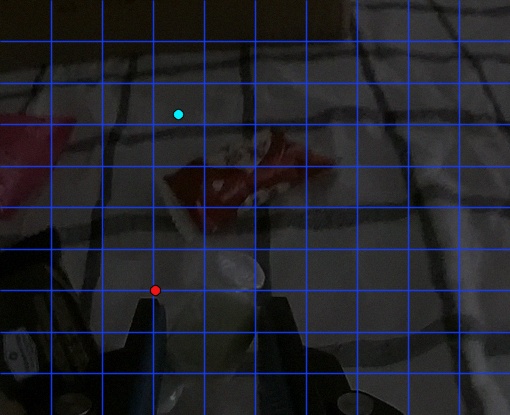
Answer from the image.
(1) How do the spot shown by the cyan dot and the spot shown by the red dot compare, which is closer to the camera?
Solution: spot shown by the red dot
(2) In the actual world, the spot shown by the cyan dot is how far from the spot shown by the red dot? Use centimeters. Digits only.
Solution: 9.0
